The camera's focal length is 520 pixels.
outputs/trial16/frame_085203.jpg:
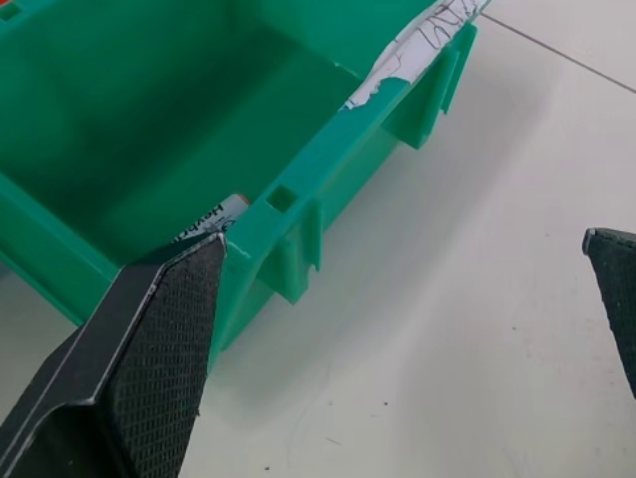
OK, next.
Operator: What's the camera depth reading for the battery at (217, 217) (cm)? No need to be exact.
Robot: The battery at (217, 217) has a depth from the camera of 20 cm.
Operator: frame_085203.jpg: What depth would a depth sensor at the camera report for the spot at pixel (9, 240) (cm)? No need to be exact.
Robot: The distance between the lens and the spot at pixel (9, 240) is 18 cm.
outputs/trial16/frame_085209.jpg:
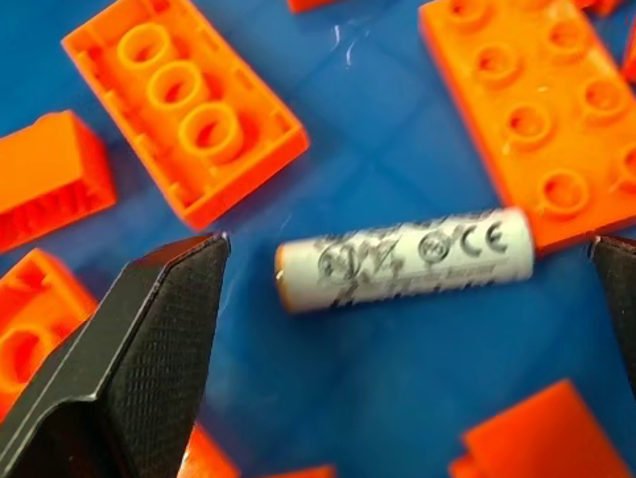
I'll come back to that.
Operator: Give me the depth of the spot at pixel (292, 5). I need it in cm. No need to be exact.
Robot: The z-distance from the camera to the spot at pixel (292, 5) is 13 cm.
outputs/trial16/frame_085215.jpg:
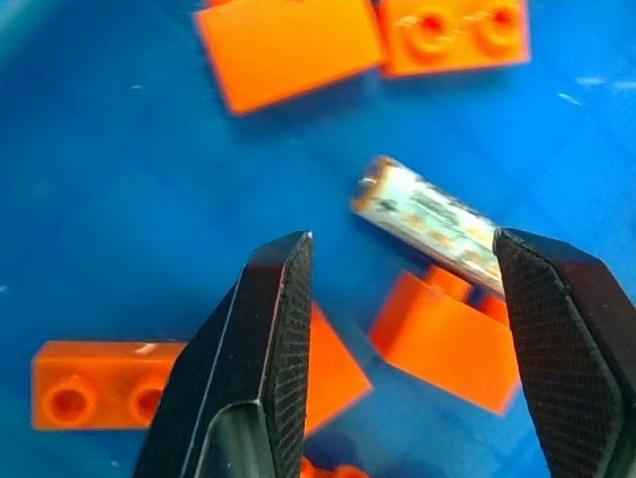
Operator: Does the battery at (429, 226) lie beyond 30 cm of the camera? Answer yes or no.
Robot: No
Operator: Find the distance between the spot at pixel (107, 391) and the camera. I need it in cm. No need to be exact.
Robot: From the look of it, the spot at pixel (107, 391) is 10 cm from the camera.
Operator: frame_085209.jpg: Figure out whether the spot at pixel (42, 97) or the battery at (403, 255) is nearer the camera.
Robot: Of the battery at (403, 255) and the spot at pixel (42, 97), nearest the camera position is the battery at (403, 255).
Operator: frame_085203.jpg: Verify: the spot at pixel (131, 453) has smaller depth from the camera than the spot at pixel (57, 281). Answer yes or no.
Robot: Yes
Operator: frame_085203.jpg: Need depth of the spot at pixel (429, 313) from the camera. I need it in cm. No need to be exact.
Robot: Seen from the camera, the spot at pixel (429, 313) lies at a depth of 21 cm.
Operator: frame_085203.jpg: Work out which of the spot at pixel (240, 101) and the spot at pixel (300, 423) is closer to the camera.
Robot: Measured from the camera, the closer of the spot at pixel (240, 101) and the spot at pixel (300, 423) is the spot at pixel (300, 423).
